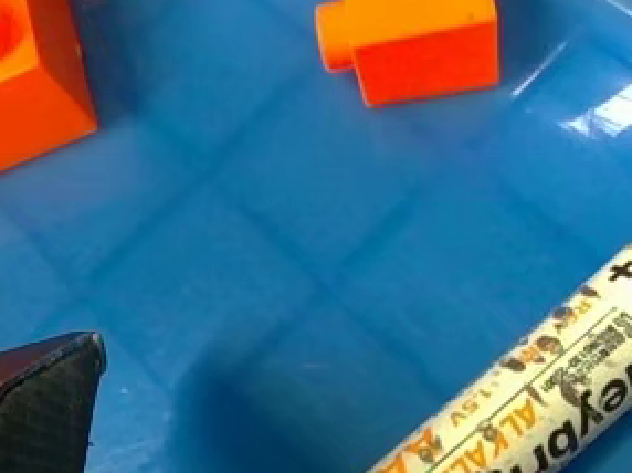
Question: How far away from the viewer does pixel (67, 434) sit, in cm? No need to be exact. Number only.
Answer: 9

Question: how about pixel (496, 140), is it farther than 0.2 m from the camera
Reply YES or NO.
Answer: NO.

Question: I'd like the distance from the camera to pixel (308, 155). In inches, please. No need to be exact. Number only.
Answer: 5

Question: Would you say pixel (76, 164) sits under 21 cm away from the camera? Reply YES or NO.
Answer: YES.

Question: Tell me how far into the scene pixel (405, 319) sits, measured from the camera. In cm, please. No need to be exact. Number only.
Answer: 11

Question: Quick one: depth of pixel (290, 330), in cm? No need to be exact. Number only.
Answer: 11

